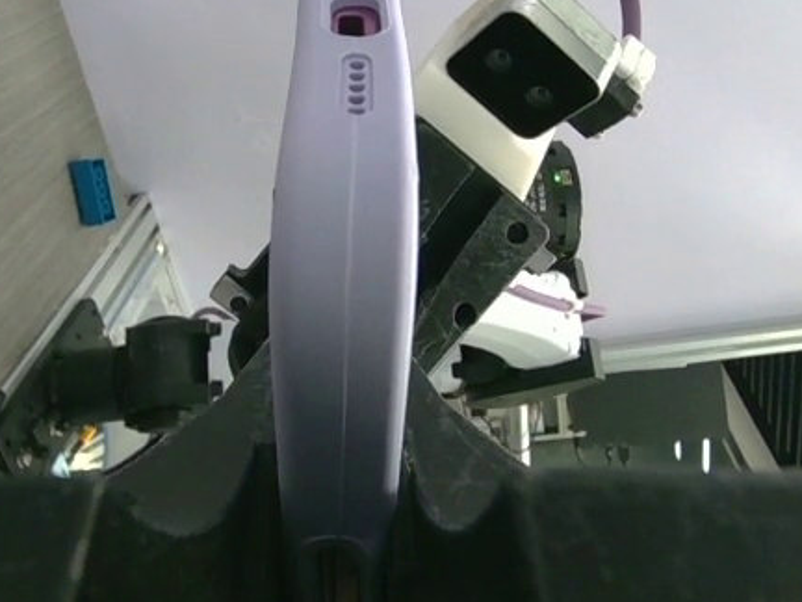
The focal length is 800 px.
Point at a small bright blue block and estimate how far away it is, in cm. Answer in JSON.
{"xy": [91, 181], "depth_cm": 76.7}
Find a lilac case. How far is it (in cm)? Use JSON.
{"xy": [342, 233], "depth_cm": 7.2}
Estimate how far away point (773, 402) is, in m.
4.806
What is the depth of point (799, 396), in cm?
446.1
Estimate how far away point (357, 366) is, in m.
0.072
